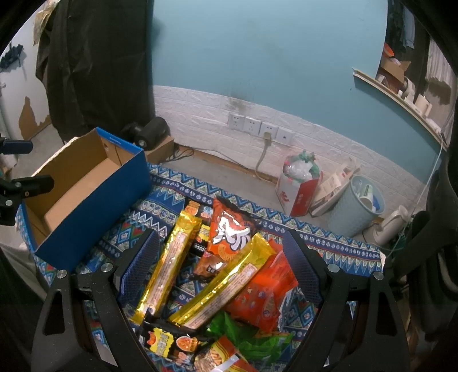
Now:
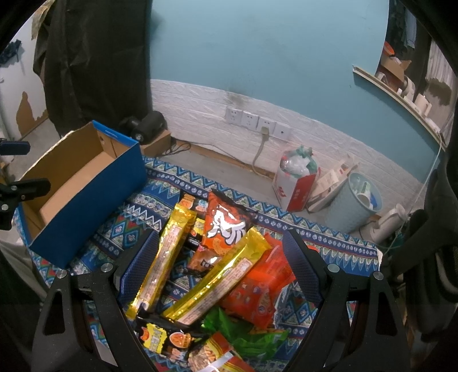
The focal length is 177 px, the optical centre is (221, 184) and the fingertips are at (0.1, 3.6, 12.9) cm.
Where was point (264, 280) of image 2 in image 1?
[269, 284]
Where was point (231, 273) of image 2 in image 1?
[236, 278]
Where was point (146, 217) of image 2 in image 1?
[152, 224]
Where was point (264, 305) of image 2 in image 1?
[268, 309]
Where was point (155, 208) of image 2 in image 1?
[160, 215]
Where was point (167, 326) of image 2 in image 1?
[173, 331]
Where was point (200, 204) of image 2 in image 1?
[205, 210]
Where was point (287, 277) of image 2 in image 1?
[291, 281]
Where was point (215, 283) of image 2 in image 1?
[221, 288]
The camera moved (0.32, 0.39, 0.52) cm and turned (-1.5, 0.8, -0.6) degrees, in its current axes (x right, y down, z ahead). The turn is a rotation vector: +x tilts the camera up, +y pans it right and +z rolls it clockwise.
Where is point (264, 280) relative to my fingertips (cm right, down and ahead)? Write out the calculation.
Same point in image 1: (269, 284)
Lens distortion: too large to triangulate
Depth ≈ 21.1 cm
Right of the camera ≈ 5.8 cm
Down from the camera ≈ 13.0 cm
Offset = (right, down, depth) - fingertips = (5.8, 13.0, 21.1) - (0.1, 3.6, 12.9) = (5.7, 9.4, 8.2) cm
Would the fingertips close on that exact spot? no
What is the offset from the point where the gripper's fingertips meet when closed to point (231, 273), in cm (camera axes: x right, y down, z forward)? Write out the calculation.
Same point in image 1: (236, 278)
Lens distortion: too large to triangulate
Depth ≈ 22.1 cm
Right of the camera ≈ 1.3 cm
Down from the camera ≈ 12.1 cm
Offset = (right, down, depth) - fingertips = (1.3, 12.1, 22.1) - (0.1, 3.6, 12.9) = (1.2, 8.5, 9.2) cm
Would the fingertips close on that exact spot? no
